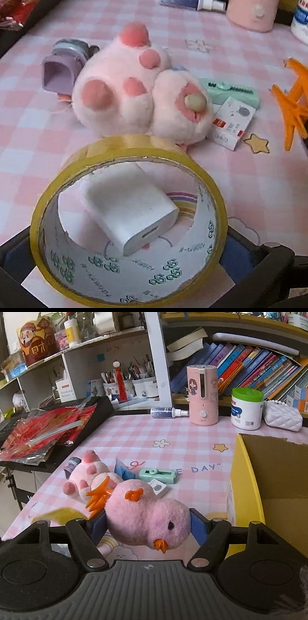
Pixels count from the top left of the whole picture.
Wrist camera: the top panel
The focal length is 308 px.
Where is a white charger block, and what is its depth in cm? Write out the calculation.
Position in the image: (131, 207)
Opposite edges: (99, 225), (154, 181)
Size in pixels = √((154 − 99)² + (225 − 181)²) = 70 px
Physical size ≈ 4.5 cm
Distance from the camera = focal length × physical size / size in pixels = 308 × 4.5 / 70 = 19.8 cm
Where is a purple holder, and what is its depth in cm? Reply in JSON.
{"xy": [62, 67], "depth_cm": 25.1}
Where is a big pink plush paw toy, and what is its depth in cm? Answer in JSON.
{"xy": [136, 91], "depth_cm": 21.4}
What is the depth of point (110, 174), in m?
0.202
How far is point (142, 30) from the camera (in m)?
0.228
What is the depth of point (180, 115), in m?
0.218
